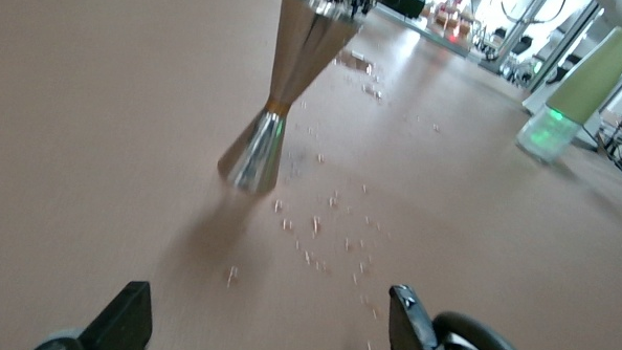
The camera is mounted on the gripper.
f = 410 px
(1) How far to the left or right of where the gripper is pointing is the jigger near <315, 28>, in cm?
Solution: Right: 2.0cm.
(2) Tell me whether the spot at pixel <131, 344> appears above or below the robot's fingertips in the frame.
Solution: Below.
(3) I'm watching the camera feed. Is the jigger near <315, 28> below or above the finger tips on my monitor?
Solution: Above.
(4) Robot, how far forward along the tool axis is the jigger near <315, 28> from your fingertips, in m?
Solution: 0.052m.
